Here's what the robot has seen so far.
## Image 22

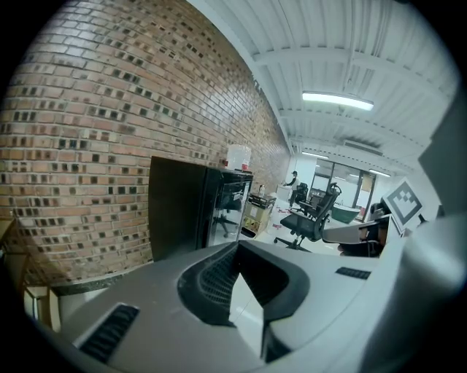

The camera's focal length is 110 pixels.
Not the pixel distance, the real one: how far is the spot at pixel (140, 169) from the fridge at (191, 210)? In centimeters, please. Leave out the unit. 55
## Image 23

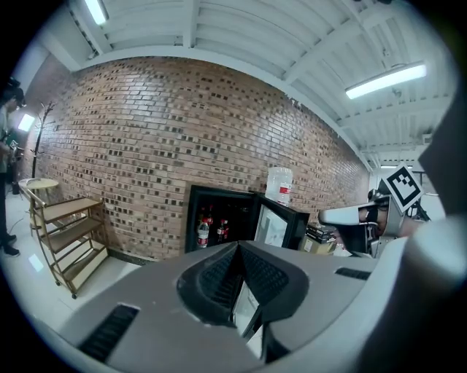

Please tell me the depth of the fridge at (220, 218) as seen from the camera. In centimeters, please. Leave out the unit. 74
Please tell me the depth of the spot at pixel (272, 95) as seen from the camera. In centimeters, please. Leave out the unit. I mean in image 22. 202
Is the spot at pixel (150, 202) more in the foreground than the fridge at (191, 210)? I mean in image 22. nope
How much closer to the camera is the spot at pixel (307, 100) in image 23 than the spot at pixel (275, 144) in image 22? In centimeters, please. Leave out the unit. 132
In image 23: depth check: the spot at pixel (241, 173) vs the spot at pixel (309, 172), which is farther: spot at pixel (309, 172)
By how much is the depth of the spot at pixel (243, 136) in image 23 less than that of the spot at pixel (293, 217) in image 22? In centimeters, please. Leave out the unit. 40
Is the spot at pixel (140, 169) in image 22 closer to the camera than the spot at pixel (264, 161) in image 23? yep
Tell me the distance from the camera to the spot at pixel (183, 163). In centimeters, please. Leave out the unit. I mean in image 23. 96
